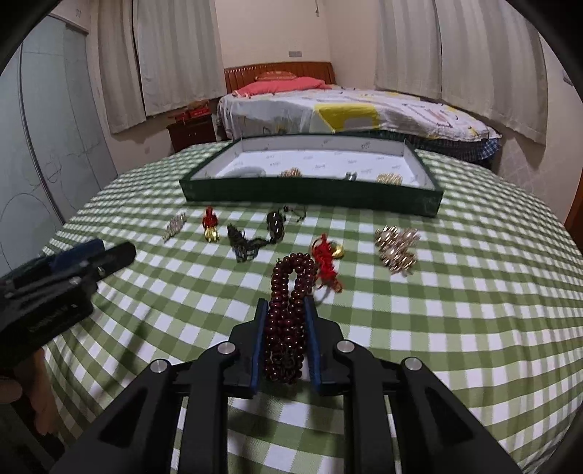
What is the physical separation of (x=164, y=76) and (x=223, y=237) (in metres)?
2.502

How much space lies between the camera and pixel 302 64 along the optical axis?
6.632 ft

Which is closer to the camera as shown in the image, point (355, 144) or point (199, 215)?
point (199, 215)

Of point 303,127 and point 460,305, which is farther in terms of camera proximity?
point 303,127

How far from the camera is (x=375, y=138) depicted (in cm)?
34.9

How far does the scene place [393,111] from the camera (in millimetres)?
574

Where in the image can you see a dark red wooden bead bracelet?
(287, 309)

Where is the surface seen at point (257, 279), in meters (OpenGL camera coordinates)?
(-0.021, -0.023, -0.177)

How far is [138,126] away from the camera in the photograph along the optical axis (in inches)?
70.62

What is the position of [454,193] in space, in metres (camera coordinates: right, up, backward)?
(0.254, 0.084, -0.252)

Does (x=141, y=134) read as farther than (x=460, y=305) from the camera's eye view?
Yes

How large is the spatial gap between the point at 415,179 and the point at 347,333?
10.42 inches

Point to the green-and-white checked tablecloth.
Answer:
[456, 329]

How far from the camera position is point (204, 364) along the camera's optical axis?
0.064 metres

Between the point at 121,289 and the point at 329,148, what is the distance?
0.400 metres

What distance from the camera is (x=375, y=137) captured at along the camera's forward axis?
350 mm

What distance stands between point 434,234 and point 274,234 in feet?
0.543

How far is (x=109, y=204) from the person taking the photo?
367 mm

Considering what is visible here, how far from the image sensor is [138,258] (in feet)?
0.705
